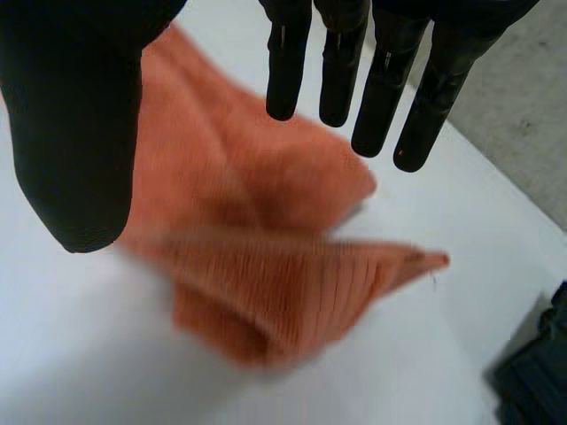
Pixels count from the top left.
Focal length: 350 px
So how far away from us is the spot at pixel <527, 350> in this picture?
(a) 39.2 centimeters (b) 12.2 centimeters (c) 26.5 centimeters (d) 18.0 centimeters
c

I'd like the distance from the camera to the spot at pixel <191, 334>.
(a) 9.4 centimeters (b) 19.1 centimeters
b

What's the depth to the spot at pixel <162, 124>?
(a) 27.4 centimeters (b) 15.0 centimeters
a

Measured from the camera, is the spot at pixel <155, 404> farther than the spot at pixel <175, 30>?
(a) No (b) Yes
a

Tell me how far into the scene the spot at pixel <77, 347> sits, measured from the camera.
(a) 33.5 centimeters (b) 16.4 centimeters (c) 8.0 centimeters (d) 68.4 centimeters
b

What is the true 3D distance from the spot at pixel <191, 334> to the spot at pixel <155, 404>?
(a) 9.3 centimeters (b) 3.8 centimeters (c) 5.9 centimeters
b

